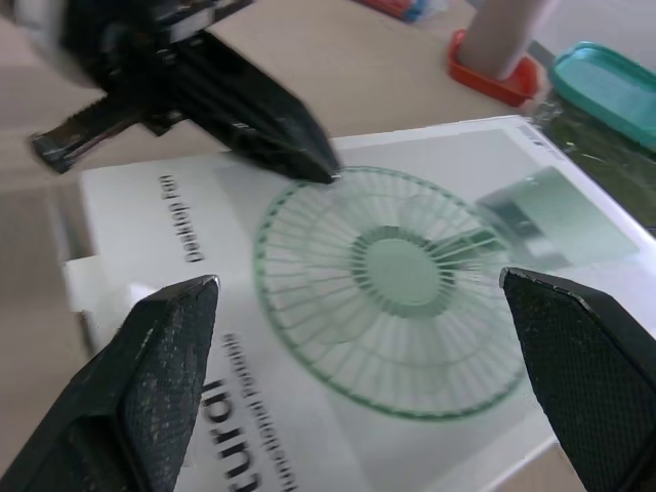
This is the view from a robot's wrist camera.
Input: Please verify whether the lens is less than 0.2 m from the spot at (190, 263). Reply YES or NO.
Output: YES
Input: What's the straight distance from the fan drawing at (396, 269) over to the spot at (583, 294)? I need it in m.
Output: Approximately 0.081 m
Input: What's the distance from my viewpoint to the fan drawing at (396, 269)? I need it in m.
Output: Approximately 0.155 m
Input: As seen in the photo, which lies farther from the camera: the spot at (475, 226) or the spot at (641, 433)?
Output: The spot at (475, 226)
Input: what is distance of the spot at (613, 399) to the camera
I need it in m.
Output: Approximately 0.065 m
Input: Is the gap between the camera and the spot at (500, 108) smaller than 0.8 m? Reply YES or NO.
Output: YES
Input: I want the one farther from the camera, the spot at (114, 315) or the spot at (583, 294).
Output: The spot at (114, 315)
